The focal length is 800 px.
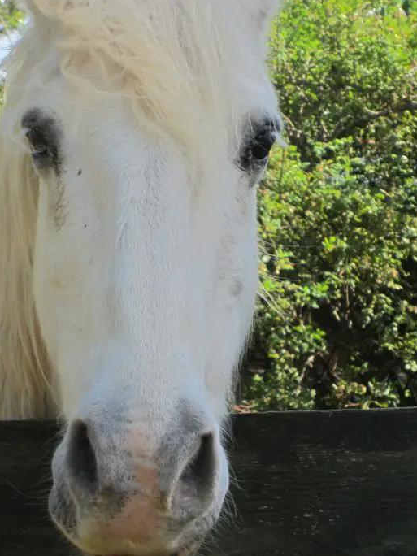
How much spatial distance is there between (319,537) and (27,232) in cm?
96

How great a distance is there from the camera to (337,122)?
16.1 feet

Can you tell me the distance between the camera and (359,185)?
4386 mm

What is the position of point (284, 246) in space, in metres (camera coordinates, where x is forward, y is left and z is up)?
(4.41, -0.42, 0.17)

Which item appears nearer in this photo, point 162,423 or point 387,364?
point 162,423

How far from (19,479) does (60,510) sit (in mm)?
165

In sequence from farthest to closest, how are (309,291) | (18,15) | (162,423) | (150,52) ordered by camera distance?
(18,15) > (309,291) > (150,52) > (162,423)

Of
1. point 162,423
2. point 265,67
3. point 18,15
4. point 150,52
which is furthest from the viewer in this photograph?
point 18,15

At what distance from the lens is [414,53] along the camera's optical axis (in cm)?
476

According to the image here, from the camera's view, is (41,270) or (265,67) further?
(265,67)

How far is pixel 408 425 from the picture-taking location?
1.39m

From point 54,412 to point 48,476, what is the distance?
47 cm

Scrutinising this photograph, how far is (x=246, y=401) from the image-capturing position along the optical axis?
4.65 metres

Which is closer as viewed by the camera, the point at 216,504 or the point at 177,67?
the point at 216,504

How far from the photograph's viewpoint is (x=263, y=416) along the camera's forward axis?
1419mm

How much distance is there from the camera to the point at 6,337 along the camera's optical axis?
1.89 metres

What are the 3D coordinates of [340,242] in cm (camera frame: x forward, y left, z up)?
(429, -71, 19)

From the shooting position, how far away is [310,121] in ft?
16.3

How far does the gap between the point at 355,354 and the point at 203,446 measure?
3.54 meters

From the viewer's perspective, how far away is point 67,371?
1.56 m

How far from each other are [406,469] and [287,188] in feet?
10.1

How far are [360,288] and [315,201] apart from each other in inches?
22.5

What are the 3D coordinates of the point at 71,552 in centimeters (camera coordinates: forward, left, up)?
(140, 24, -48)
